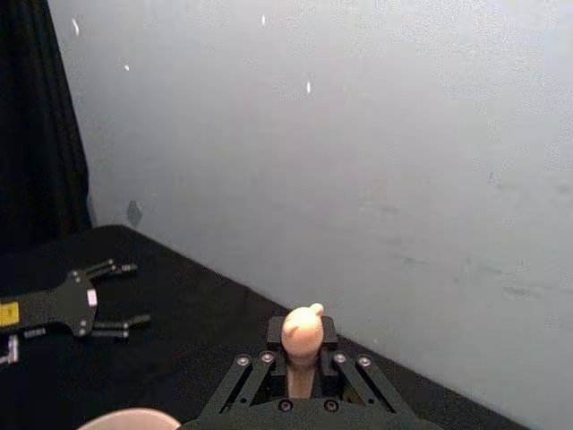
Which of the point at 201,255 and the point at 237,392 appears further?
the point at 201,255

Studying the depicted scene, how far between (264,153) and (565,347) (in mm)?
441

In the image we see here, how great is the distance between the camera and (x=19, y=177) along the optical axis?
86.7 centimetres

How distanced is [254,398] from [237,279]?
0.57 meters

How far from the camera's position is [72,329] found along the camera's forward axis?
363 mm

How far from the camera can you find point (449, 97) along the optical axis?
37.1 cm

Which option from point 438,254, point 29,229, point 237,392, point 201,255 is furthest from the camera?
point 29,229

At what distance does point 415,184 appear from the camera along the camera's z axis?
419 mm

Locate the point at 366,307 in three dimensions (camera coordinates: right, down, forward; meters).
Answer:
(0.120, 0.135, 0.513)

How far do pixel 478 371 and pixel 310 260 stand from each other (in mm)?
264

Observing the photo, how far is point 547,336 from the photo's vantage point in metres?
0.38

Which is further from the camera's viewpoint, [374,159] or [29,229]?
[29,229]

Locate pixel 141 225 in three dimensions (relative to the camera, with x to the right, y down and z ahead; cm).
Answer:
(-33.9, 2.4, 83.8)

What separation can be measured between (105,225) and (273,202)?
2.018 ft

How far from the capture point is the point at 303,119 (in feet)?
1.60

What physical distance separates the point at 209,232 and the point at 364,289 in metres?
0.33

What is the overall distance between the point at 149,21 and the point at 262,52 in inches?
10.55

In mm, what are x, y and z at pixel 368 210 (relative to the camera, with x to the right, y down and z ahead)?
(112, -6, 467)

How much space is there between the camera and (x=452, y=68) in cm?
36.1

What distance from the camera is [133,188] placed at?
81.3cm

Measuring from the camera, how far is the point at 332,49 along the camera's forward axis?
43.4 cm

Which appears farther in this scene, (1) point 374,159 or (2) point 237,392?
(1) point 374,159

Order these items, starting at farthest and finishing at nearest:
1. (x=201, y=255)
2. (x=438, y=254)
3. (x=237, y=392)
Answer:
(x=201, y=255)
(x=438, y=254)
(x=237, y=392)
